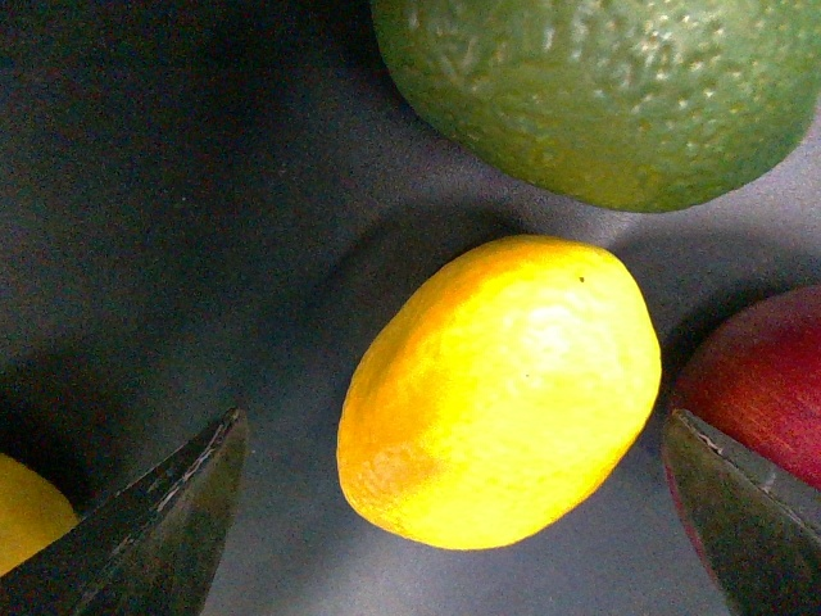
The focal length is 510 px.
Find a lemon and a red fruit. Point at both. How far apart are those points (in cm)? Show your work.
Lemon: at (500, 392), depth ≈ 9.4 cm
Red fruit: at (757, 385), depth ≈ 9.6 cm
Difference in the image plane ≈ 4.9 cm
Depth difference = 9.6 − 9.4 = 0.2 cm
Distance = √(difference in the image plane² + depth difference²) = √(4.9² + 0.2²) = 4.9 cm
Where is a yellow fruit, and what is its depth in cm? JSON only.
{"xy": [26, 513], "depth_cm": 13.7}
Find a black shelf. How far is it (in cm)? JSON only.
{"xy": [154, 193], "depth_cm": 13.7}
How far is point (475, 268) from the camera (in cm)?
10.0
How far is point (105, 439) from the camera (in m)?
0.16
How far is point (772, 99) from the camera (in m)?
0.07
